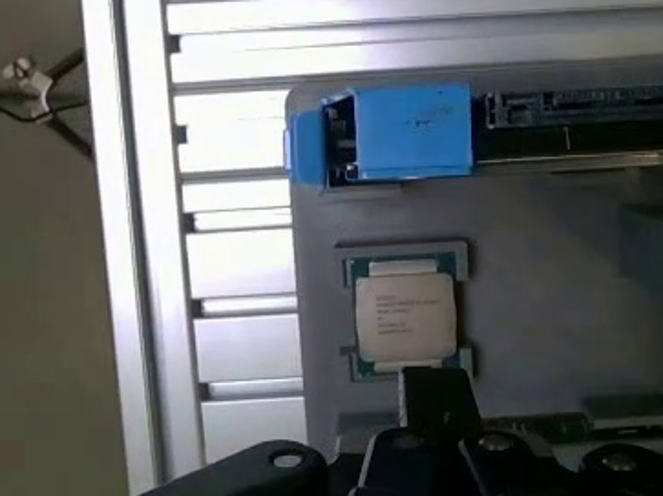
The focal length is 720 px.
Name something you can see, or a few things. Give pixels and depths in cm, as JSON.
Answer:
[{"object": "holder", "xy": [559, 270], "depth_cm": 31.2}, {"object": "cpu", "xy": [404, 312], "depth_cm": 30.3}]

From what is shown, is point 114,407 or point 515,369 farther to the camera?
point 114,407

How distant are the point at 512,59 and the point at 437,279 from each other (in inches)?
4.02

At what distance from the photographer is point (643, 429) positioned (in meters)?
0.303

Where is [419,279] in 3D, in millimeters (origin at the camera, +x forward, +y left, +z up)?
(301, -37, -13)

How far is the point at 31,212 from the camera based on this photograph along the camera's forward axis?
116.8 cm

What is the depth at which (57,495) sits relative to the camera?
1.253 m

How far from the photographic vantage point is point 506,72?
0.307 meters

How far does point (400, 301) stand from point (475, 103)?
0.500 ft

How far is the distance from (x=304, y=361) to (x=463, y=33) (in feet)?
0.527

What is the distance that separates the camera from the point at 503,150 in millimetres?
160

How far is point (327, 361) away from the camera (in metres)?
0.322

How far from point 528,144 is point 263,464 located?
0.093m

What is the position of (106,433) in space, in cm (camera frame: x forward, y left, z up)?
(122.7, 36.6, -30.1)

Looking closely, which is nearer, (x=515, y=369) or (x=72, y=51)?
(x=515, y=369)

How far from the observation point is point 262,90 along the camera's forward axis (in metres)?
0.313

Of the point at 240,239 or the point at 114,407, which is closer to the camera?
the point at 240,239

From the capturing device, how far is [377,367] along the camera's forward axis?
31.1 cm
